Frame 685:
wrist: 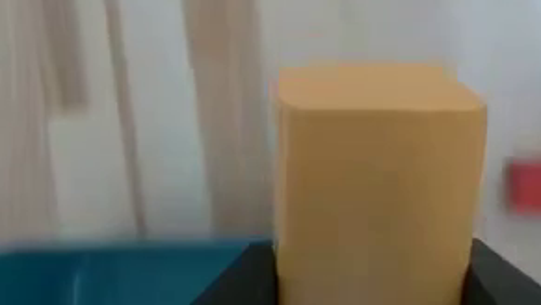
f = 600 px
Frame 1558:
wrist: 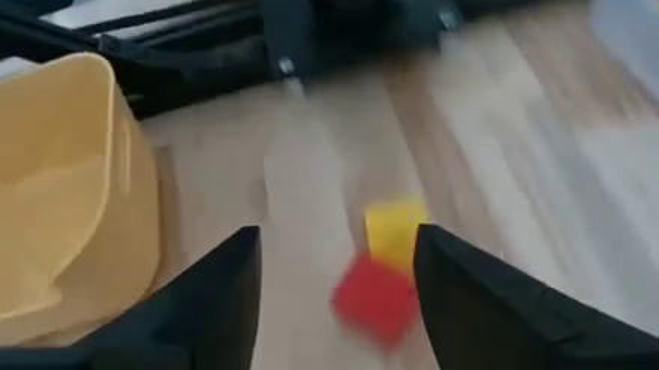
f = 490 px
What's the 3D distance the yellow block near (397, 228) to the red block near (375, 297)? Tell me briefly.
About 3.9 cm.

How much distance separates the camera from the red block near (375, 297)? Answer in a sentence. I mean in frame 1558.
That's 21.9 cm.

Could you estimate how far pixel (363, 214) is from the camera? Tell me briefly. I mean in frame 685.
9.2 cm.

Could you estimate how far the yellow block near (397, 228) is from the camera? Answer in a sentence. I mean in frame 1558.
The yellow block near (397, 228) sits about 24.1 cm away.

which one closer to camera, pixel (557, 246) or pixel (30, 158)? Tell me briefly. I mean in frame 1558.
Should be pixel (557, 246).

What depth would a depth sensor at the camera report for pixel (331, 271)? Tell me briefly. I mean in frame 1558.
Depth: 25.7 cm.

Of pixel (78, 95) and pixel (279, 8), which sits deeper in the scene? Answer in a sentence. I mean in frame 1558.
Pixel (279, 8) lies farther out.

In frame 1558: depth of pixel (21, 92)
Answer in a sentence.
The depth is 28.3 cm.

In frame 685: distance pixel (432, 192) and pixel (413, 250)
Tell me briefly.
Roughly 1.0 cm.

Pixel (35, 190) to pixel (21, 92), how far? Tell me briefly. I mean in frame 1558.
Roughly 8.0 cm.

